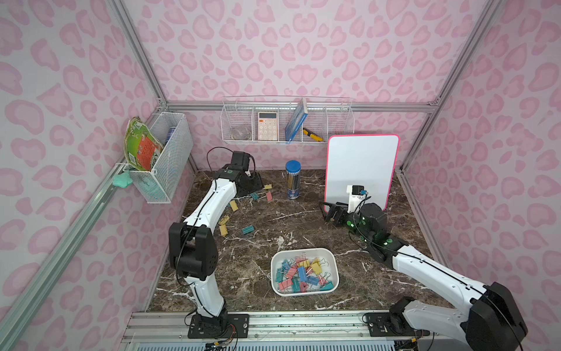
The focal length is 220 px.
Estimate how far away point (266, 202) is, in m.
1.09
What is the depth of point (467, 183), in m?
0.85
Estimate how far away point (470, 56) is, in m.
0.80
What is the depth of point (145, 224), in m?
0.86
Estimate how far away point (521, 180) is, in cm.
65.8
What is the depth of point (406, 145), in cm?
115.8
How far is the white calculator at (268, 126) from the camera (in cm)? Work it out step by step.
Physical size ≈ 13.1 cm
Endpoints: (268, 111), (268, 141)
Size in the image = 141 - 111 = 30 px
Depth = focal length × physical size / size in the image = 220 × 13.1 / 30 = 96.1 cm
